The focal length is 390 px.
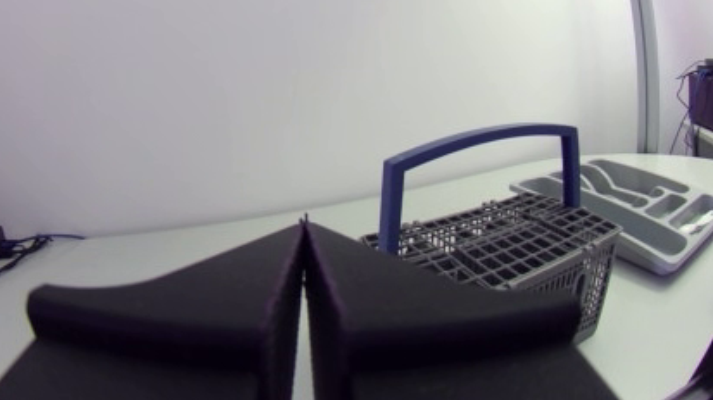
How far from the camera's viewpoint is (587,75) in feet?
3.50

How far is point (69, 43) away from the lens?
1.897 ft

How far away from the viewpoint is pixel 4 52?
0.52m

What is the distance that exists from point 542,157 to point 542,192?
44.3 cm

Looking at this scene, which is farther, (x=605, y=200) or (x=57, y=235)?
(x=57, y=235)

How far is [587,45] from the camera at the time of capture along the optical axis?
1040mm

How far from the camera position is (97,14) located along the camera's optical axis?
58.2cm

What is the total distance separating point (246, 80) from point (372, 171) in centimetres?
34.2

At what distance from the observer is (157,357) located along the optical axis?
39 millimetres

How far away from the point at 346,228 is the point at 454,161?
386 millimetres

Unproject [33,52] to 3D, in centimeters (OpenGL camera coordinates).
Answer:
(-65.2, 27.3, -55.1)

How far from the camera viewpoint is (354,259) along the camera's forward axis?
0.254 ft

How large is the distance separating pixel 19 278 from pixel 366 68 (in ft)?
2.69

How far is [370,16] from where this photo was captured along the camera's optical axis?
0.78 m

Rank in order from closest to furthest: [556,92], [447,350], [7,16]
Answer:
1. [447,350]
2. [7,16]
3. [556,92]

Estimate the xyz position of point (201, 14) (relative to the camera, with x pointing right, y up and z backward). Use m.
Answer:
(-0.301, 0.358, -0.659)

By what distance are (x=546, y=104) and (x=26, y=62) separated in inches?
51.81

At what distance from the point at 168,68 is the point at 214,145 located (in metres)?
0.18

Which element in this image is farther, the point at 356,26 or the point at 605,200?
the point at 356,26

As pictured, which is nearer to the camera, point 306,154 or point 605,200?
point 605,200

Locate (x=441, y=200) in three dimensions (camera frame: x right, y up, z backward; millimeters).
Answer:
(176, -5, -806)

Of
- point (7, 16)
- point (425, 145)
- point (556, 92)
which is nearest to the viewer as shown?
point (425, 145)

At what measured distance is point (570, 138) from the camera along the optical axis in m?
0.34
